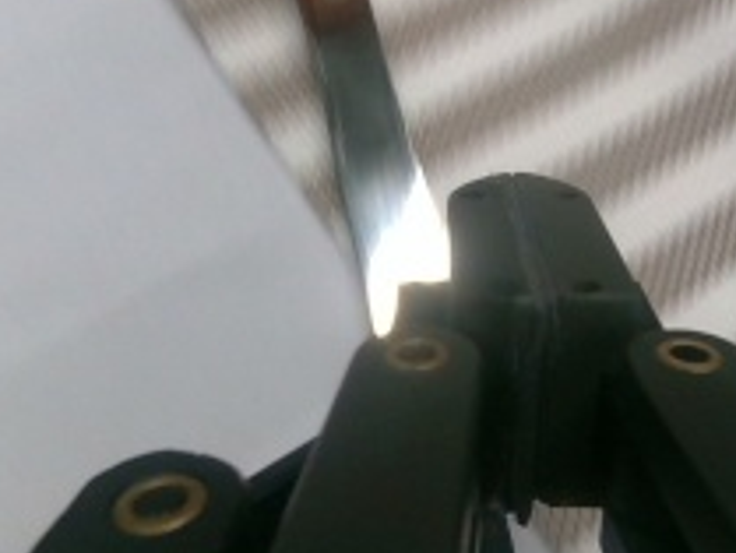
| direct distance the surface at column 723, row 449–the surface at column 125, row 191 (inches) | 4.3 |
| the surface at column 684, row 248 distance to camera (inches) | 5.3 |
| distance from camera to the surface at column 125, row 191 (inches) | 5.5 |
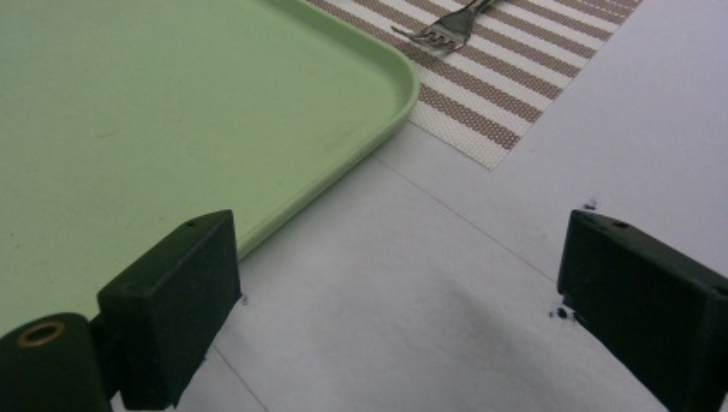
| direct distance the surface at column 565, row 385–the surface at column 232, row 86 (inches) | 7.2 |
| the surface at column 685, row 387 distance to camera (inches) | 2.5 |
| distance from camera to the surface at column 423, row 265 (inches) | 5.3 |
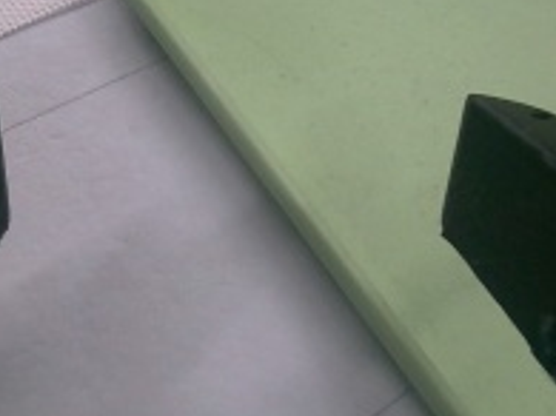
| direct distance the surface at column 249, row 386–the surface at column 326, row 235 (inches) | 1.3 |
| the surface at column 272, row 257 distance to camera (inches) | 5.3 |
| distance from camera to the surface at column 289, row 66 (inches) | 6.0 |
